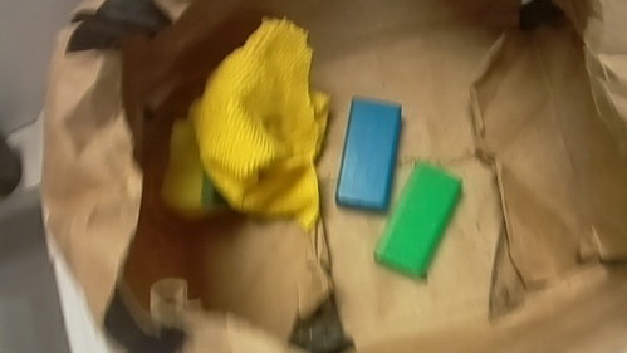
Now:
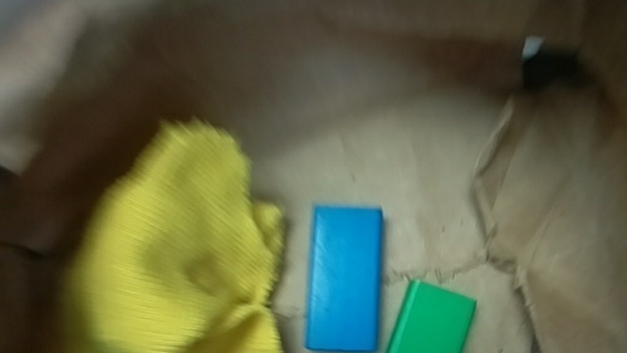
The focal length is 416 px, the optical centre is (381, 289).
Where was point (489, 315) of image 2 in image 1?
[473, 197]
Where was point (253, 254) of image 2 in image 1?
[307, 124]
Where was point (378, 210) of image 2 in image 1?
[399, 106]
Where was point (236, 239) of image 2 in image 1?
[296, 109]
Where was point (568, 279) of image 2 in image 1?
[536, 176]
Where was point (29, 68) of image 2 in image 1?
out of view
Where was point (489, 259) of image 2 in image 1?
[477, 154]
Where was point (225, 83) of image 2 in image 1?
[299, 1]
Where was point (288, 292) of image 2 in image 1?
[326, 162]
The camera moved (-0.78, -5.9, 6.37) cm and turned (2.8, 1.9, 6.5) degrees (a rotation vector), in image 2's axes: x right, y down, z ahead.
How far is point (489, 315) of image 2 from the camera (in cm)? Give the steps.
Same point in image 1: (473, 197)
Lens distortion: small
With the camera's turn undone = (473, 197) rotated by (-2.8, -1.9, -6.5) degrees = (448, 210)
Disparity in y = 210 - 315 = -105 px
Pixels from centre = 210 - 289 = -79 px
Depth = (focal length × move down - pixels from centre × move ahead) / disparity = (416 × (-5.9) - (-79) × 6.37) / (-105) = (-2454.4 - (-503.23)) / (-105) = -1951.17 / (-105) = 18.6 cm
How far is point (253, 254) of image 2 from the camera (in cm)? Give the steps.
Same point in image 1: (307, 124)
Lens distortion: small
With the camera's turn undone = (307, 124) rotated by (-2.8, -1.9, -6.5) degrees = (277, 156)
Disparity in y = 156 - 254 = -98 px
Pixels from centre = 156 - 289 = -133 px
Depth = (focal length × move down - pixels from centre × move ahead) / disparity = (416 × (-5.9) - (-133) × 6.37) / (-98) = (-2454.4 - (-847.21)) / (-98) = -1607.19 / (-98) = 16.4 cm
